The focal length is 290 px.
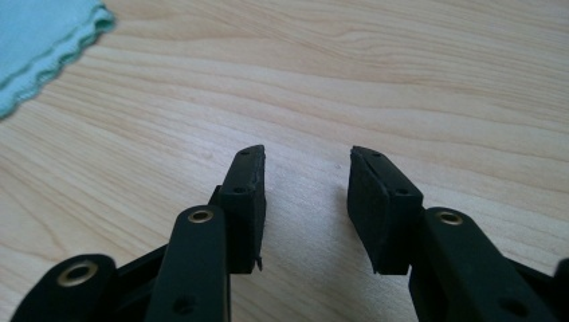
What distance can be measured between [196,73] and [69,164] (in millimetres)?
69

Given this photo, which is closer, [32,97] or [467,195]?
[467,195]

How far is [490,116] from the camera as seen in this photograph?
0.432 feet

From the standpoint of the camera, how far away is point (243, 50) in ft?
0.504

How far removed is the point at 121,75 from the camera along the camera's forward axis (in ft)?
0.474

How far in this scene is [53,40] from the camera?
0.157 metres

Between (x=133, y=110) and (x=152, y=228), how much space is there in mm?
59

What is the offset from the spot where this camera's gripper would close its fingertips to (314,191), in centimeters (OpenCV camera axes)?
(0.3, 0.5, 0.0)

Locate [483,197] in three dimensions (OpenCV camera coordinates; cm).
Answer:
(7.7, 1.4, 11.1)

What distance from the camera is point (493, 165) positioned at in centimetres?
11.9

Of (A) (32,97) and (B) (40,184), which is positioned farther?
(A) (32,97)

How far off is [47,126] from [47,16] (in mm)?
86

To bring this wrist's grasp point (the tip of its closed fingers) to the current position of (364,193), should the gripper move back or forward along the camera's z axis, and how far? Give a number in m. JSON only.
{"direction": "back", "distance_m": 0.030}

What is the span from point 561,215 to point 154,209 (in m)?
0.152

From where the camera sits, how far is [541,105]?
0.442ft

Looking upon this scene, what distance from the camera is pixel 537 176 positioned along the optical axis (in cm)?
11.6

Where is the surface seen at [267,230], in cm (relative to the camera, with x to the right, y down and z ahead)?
(-0.6, 2.5, 10.5)

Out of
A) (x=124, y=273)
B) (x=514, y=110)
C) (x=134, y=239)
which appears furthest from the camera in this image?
(x=514, y=110)

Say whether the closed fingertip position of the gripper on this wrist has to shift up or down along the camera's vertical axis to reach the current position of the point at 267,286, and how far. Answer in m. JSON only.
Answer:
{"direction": "down", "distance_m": 0.035}

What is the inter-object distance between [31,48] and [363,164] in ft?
0.596

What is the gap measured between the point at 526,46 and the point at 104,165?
0.217 meters

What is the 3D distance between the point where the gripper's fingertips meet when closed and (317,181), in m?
0.005

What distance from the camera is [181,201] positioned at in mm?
111

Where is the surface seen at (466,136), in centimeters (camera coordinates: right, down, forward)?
(7.9, -1.1, 12.6)

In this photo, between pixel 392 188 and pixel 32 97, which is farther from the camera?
pixel 32 97

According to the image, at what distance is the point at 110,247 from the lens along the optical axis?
0.102 meters

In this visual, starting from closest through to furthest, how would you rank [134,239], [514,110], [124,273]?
[124,273]
[134,239]
[514,110]
